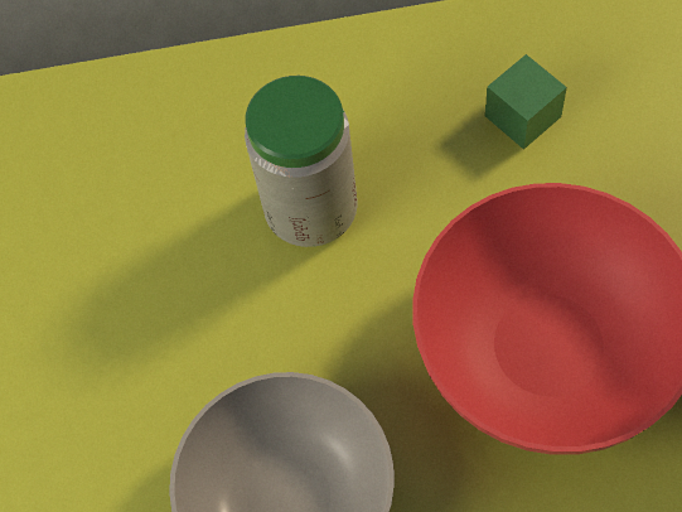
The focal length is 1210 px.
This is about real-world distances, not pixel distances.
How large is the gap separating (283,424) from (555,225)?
8.87 inches

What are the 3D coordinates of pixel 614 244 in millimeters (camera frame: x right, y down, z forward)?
(183, -8, 806)

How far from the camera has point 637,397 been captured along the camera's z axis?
2.527 feet

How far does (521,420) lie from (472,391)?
0.119 feet

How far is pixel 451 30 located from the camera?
92.5 centimetres

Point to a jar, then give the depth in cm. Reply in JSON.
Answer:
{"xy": [301, 159], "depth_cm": 74.3}

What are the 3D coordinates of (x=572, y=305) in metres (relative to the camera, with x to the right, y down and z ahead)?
(0.157, 0.034, 0.818)

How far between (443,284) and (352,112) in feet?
0.559

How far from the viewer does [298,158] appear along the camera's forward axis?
0.741 metres

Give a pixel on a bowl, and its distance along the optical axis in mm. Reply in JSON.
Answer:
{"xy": [557, 318], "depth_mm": 814}

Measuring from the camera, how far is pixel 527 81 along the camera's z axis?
33.63 inches

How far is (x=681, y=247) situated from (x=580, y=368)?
118 millimetres

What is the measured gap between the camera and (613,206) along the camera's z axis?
2.585 ft

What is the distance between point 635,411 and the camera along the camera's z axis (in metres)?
0.760

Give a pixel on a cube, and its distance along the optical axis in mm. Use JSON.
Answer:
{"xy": [525, 101], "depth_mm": 847}

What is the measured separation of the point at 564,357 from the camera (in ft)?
2.632

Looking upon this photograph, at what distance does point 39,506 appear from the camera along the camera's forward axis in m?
0.787
